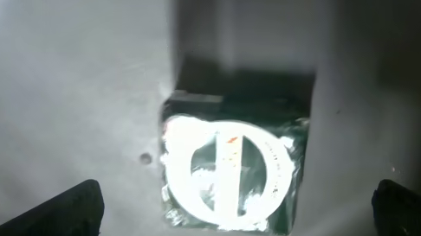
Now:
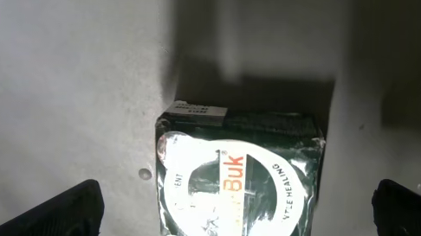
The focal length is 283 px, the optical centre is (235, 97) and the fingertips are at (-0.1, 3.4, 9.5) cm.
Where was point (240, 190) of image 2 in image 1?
[235, 167]
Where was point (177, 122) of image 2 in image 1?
[181, 106]
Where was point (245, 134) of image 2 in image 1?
[241, 115]
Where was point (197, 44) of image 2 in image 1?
[198, 37]
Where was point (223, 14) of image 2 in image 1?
[222, 8]
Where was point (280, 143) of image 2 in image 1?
[271, 122]
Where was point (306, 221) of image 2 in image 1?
[293, 193]
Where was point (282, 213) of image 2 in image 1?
[272, 186]
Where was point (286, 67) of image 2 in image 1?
[274, 61]
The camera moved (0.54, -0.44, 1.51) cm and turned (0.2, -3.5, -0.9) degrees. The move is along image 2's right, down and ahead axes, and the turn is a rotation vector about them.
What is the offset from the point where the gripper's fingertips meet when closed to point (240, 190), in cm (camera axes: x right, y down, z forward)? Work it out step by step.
Match in image 1: (235, 167)
Lens distortion: small
With the camera's turn undone = (235, 167) rotated by (-0.2, 3.5, 0.9) degrees = (251, 168)
Parallax in y = 168 - 190 = -22 px
Pixels from centre = 168 - 97 = 71 px
Depth = (focal length * move down - pixels from centre * move ahead) / parallax = (283 * (-0.44) - 71 * 1.51) / (-22) = (-124.52 - 107.21) / (-22) = -231.73 / (-22) = 10.5 cm
Right of the camera = (x - centre x) * depth / focal length = (240 - 235) * 10.5 / 283 = 0.2 cm
Down from the camera = (y - centre y) * depth / focal length = (190 - 97) * 10.5 / 283 = 3.5 cm
Offset = (right, down, depth) - fingertips = (0.2, 3.5, 10.5) - (-0.1, 3.4, 9.5) = (0.3, 0.1, 1.0) cm
Between the fingers? maybe
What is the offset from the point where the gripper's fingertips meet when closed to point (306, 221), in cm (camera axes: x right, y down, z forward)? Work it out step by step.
Match in image 1: (293, 193)
Lens distortion: small
With the camera's turn undone = (293, 193) rotated by (-0.2, 3.5, 0.9) degrees = (310, 197)
Parallax in y = 197 - 221 = -24 px
Pixels from centre = 197 - 97 = 100 px
Depth = (focal length * move down - pixels from centre * move ahead) / parallax = (283 * (-0.44) - 100 * 1.51) / (-24) = (-124.52 - 151) / (-24) = -275.52 / (-24) = 11.5 cm
Right of the camera = (x - centre x) * depth / focal length = (306 - 235) * 11.5 / 283 = 2.9 cm
Down from the camera = (y - centre y) * depth / focal length = (221 - 97) * 11.5 / 283 = 5.0 cm
Offset = (right, down, depth) - fingertips = (2.9, 5.0, 11.5) - (-0.1, 3.4, 9.5) = (3.0, 1.6, 2.0) cm
Between the fingers? no
